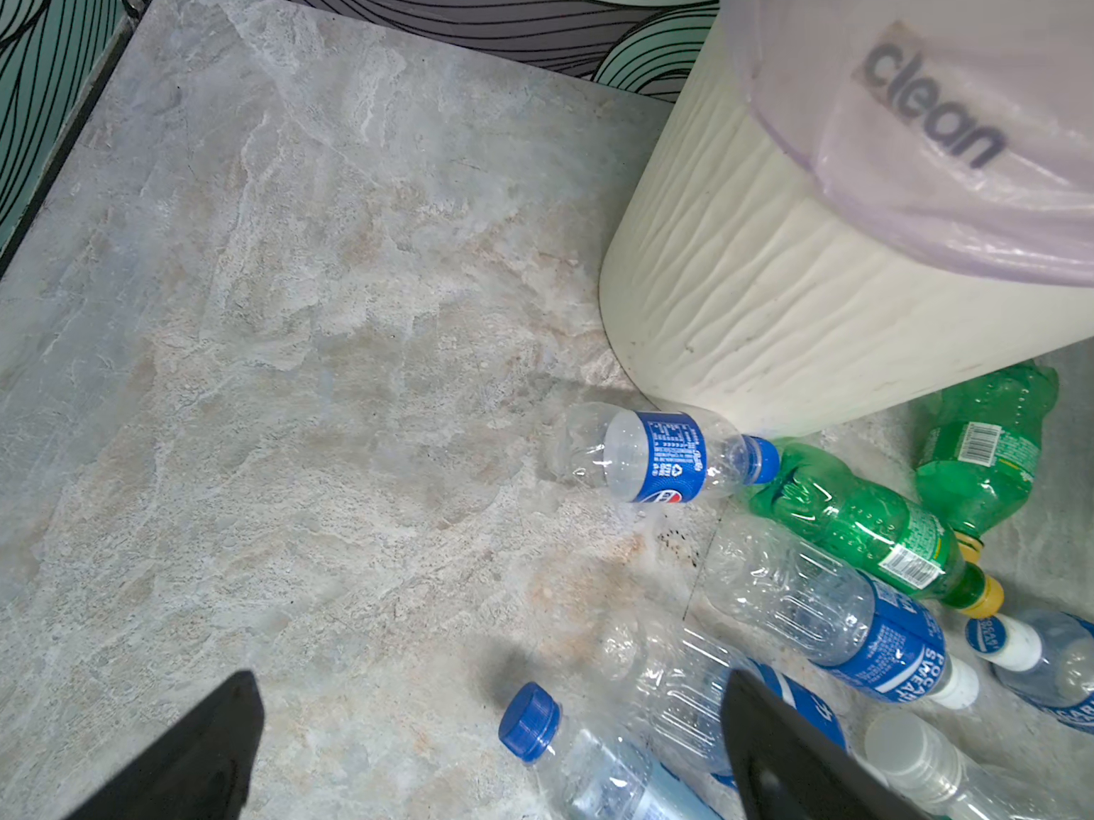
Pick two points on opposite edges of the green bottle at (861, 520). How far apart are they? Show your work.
True size ≈ 16.0 cm
Opposite edges: (777, 475), (1002, 597)
Size in pixels = sqrt((1002 - 777)^2 + (597 - 475)^2) = 256 px
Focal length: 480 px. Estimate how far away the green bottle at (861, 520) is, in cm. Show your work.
Depth = focal length * true size / size in pixels = 480 * 16.0 / 256 = 30.0 cm
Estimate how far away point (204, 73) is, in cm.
39.6
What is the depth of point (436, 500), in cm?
31.4
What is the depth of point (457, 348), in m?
0.35
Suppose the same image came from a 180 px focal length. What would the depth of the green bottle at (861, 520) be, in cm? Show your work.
Depth = focal length * true size / size in pixels = 180 * 16.0 / 256 = 11.2 cm
